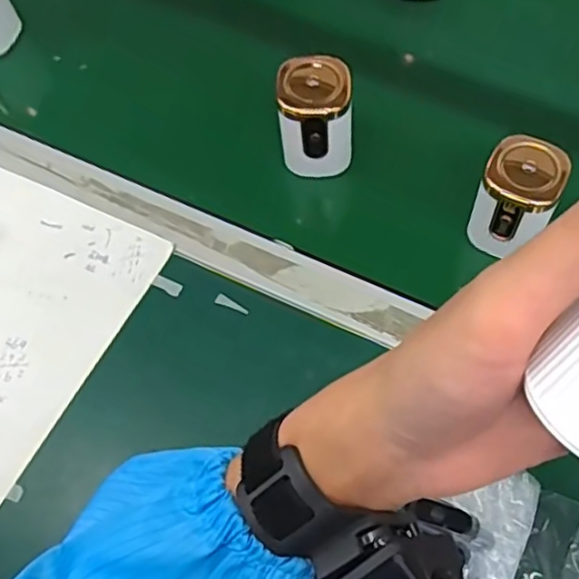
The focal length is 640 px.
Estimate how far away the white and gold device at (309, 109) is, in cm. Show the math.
Opposite edges: (314, 55), (313, 178)
Physical size ≈ 9.4 cm
Apparent size = sqrt((314 - 313)^2 + (178 - 55)^2) = 123 px
Distance from the camera = focal length * physical size / apparent size = 640 * 9.4 / 123 = 48.9 cm
